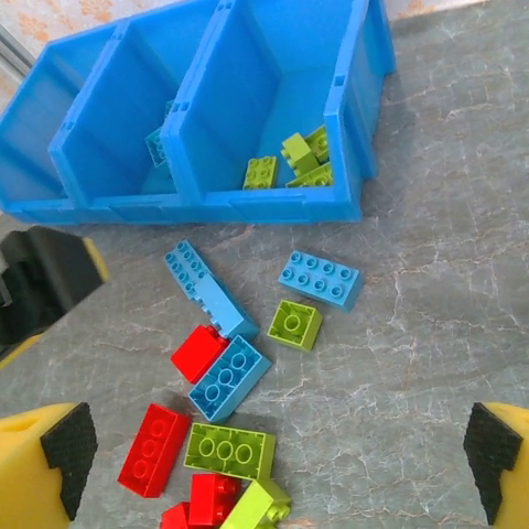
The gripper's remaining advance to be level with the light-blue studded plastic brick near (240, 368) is 20.1 cm.
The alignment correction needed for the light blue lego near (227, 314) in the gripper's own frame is 4.2 cm to the left and 12.4 cm down.
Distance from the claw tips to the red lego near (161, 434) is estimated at 28.4 cm.
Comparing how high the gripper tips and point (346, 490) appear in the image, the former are higher.
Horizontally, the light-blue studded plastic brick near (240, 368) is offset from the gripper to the left.
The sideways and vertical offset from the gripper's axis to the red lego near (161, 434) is 9.3 cm to the left and 20.1 cm down.
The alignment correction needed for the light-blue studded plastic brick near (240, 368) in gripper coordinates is 3.0 cm to the left and 15.3 cm down.
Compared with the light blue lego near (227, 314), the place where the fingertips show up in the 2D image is lower.
